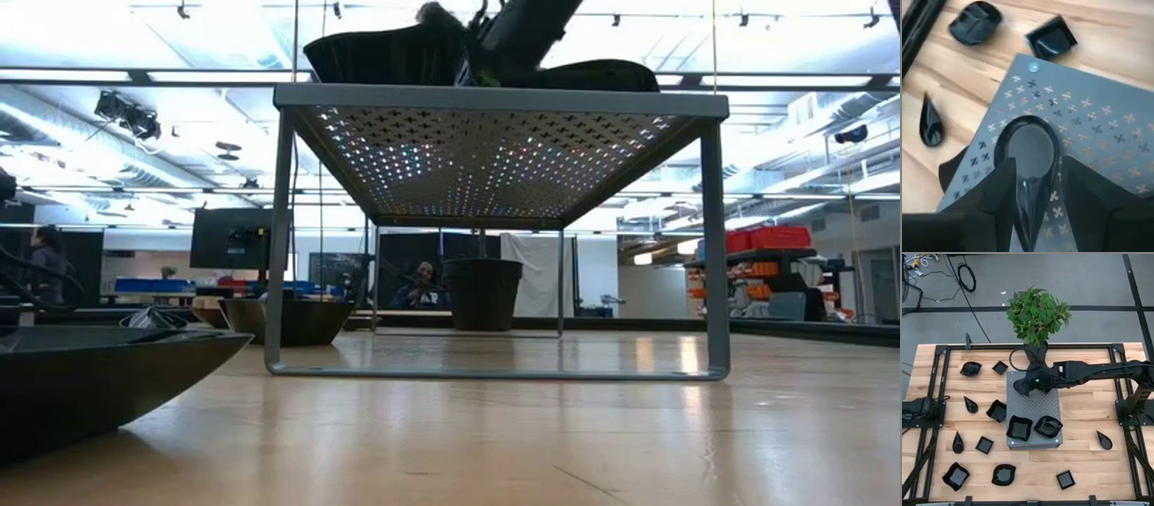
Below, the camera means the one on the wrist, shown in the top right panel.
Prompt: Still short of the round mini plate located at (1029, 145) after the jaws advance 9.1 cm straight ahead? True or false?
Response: False

